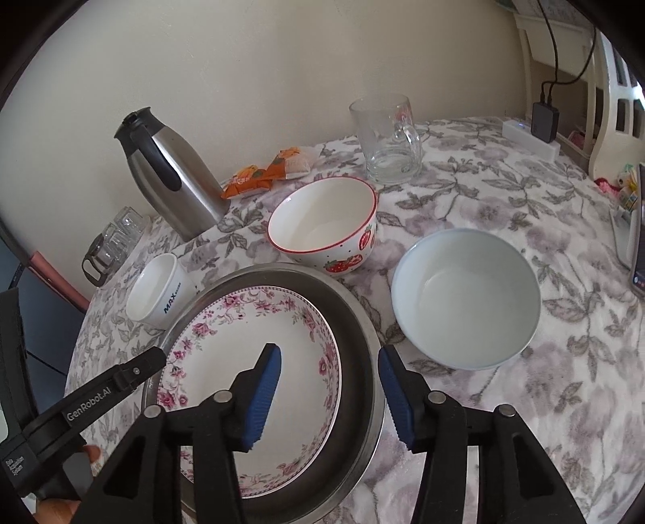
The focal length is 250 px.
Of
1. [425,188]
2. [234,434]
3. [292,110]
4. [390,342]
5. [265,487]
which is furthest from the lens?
[292,110]

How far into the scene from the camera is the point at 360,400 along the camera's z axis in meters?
0.133

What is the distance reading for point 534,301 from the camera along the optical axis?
128 mm

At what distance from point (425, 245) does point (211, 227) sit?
0.378 meters

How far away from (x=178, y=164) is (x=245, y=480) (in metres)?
0.428

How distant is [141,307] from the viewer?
0.990 feet

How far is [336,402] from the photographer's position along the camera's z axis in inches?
5.23

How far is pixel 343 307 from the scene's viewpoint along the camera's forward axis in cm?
17.5

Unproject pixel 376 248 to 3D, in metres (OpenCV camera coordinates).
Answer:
(0.054, -0.039, 0.264)

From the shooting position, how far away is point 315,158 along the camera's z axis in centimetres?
41.0

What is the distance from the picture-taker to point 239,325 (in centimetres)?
22.9

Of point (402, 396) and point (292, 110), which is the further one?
point (292, 110)

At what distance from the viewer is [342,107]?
1.415 feet

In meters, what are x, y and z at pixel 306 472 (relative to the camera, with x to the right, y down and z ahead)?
(-0.012, 0.109, 0.113)

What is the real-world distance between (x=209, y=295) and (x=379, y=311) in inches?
6.72

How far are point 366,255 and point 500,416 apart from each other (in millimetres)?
201

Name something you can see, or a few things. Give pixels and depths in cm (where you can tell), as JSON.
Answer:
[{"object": "round metal pan", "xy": [355, 323], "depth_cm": 16.4}, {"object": "strawberry bowl", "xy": [323, 225], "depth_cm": 30.4}, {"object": "square white bowl", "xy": [155, 290]}, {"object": "glass mug", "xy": [387, 141]}, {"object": "phone", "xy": [637, 250]}, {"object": "power strip", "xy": [531, 140]}]

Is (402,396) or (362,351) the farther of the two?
(362,351)
